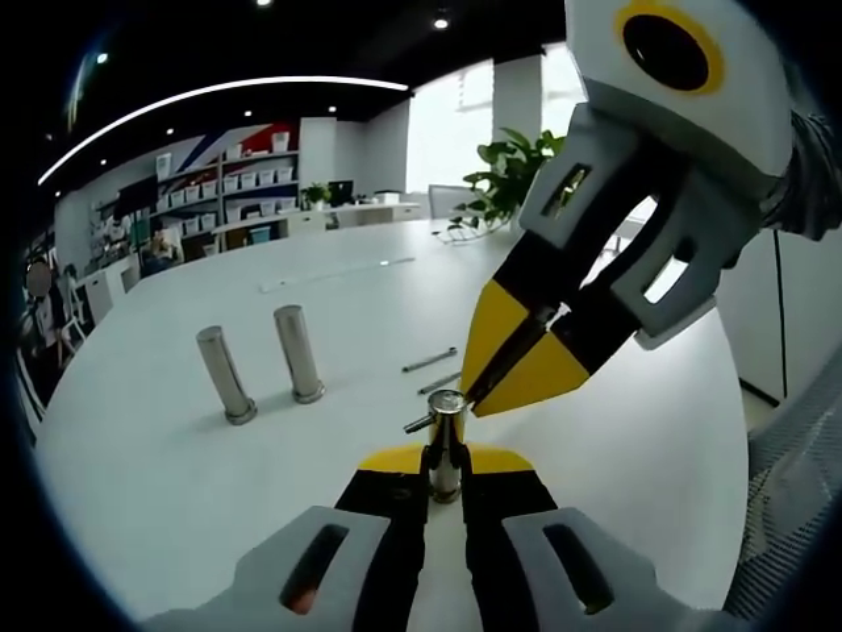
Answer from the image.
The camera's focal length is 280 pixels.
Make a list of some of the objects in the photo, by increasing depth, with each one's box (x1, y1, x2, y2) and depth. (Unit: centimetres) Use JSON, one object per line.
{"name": "green potted plant", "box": [450, 128, 564, 229], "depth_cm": 69.9}
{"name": "green potted plant", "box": [303, 183, 330, 211], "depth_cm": 265.8}
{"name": "white storage bin", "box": [224, 175, 239, 194], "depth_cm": 314.1}
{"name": "white storage bin", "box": [241, 172, 257, 190], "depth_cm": 329.1}
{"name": "white storage bin", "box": [272, 132, 289, 153], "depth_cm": 339.3}
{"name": "white storage bin", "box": [278, 167, 293, 183], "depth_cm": 365.6}
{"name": "white storage bin", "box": [260, 201, 275, 217], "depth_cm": 371.0}

